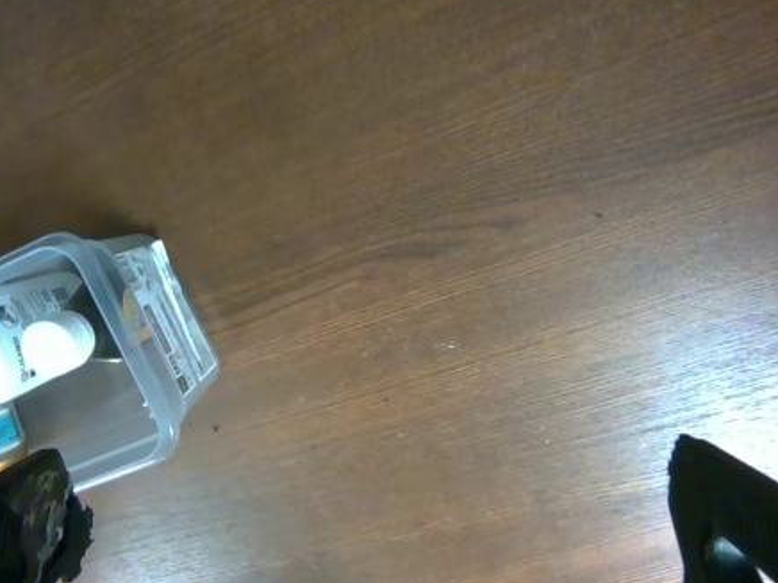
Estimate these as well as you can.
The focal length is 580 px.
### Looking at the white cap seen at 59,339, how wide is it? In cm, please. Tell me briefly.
Maybe 3.6 cm.

